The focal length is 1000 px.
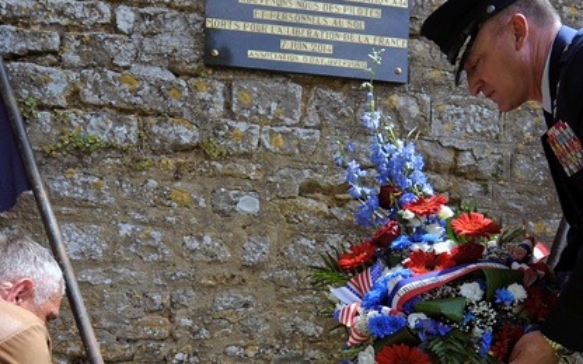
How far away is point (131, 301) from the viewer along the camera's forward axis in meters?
3.71

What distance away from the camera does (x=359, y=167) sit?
12.6ft

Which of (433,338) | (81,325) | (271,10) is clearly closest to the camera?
(433,338)

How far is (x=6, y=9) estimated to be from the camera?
3.76 metres

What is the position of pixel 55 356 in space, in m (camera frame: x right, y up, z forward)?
(-0.86, -0.64, 3.63)

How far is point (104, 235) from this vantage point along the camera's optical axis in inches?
147

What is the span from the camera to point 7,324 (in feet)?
7.31

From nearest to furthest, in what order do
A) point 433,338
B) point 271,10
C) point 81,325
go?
1. point 433,338
2. point 81,325
3. point 271,10

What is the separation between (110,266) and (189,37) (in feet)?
3.10

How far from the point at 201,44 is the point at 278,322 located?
1.13 m

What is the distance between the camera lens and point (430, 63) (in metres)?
4.14

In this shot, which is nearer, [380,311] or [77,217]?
[380,311]

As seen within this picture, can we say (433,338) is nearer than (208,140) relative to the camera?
Yes

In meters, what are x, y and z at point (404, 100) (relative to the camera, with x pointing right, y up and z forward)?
(0.46, 0.34, 4.09)

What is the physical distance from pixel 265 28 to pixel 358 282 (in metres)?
1.38

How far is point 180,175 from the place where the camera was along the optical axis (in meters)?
3.81

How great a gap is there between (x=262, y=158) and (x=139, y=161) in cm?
48

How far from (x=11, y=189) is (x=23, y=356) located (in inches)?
56.5

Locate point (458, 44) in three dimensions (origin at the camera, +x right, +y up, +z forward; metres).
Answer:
(0.45, 0.37, 2.68)

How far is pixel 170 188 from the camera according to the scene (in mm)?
3800

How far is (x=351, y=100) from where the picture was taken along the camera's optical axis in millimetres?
4026

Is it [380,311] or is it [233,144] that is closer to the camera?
[380,311]

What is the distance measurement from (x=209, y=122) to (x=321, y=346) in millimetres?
967
